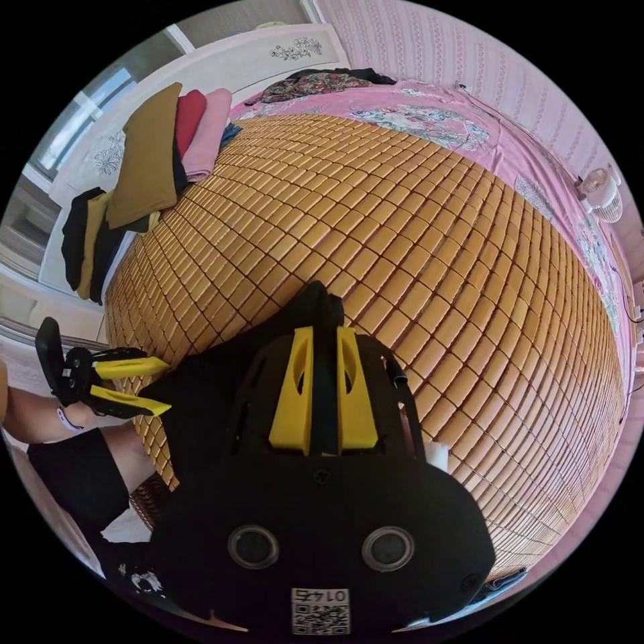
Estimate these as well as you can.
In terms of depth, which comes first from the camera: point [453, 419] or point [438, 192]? point [453, 419]
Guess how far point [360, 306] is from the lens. ~19cm
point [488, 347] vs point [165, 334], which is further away point [165, 334]
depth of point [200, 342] ~22cm
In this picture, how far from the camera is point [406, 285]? ~18cm
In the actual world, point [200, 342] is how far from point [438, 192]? ~39cm
